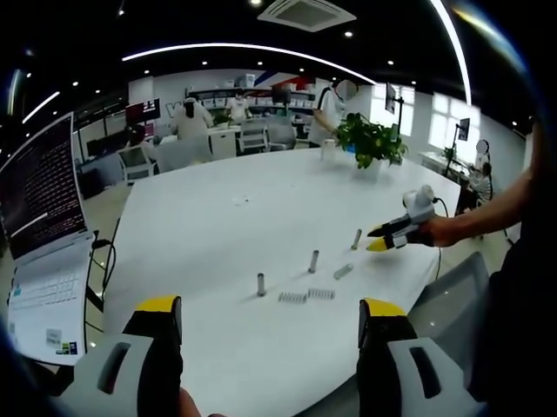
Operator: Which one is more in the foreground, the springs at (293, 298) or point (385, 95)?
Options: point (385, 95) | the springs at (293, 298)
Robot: the springs at (293, 298)
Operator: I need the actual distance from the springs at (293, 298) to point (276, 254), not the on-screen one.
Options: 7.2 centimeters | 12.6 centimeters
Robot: 12.6 centimeters
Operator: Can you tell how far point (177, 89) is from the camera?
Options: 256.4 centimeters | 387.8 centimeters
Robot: 387.8 centimeters
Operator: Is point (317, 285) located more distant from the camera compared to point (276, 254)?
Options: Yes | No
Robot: No
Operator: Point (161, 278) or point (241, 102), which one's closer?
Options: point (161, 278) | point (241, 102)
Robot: point (161, 278)
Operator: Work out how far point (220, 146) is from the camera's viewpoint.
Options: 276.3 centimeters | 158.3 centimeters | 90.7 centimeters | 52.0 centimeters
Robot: 276.3 centimeters
